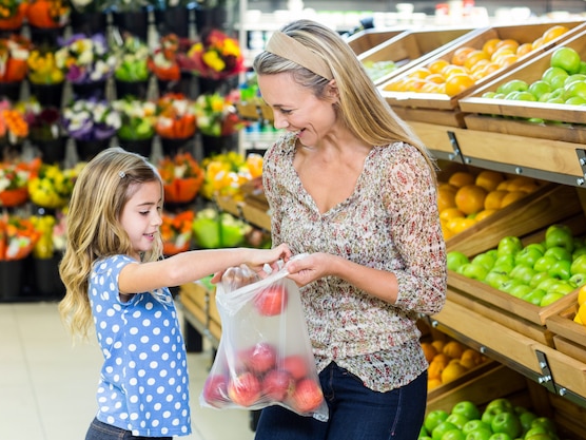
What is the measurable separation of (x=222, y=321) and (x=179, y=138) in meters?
5.01

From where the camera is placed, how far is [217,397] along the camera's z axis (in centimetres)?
230

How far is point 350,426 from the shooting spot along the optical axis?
2.15 m

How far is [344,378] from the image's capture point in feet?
7.12

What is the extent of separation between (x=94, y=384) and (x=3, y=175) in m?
2.29

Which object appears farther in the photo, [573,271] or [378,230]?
[573,271]

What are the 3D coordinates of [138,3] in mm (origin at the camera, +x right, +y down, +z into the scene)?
(-1122, -1570, 7296)

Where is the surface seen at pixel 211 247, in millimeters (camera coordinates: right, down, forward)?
(-506, 170, 6217)

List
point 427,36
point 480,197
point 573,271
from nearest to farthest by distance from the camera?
point 573,271, point 480,197, point 427,36

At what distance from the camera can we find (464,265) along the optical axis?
10.7ft

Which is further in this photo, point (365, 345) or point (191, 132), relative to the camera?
point (191, 132)

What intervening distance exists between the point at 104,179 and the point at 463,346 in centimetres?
194

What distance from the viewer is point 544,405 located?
11.6 feet

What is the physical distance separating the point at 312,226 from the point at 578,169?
2.49 feet

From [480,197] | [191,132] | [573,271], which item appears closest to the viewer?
[573,271]

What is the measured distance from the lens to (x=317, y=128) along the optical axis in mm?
2184

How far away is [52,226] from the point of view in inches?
284

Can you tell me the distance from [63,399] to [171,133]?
2.57 meters

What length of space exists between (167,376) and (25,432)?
2.39 meters

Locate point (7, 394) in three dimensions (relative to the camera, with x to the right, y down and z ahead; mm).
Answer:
(-1461, 891, 5142)

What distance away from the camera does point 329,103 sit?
216 centimetres

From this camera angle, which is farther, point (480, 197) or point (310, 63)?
point (480, 197)

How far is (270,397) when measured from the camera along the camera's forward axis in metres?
2.18
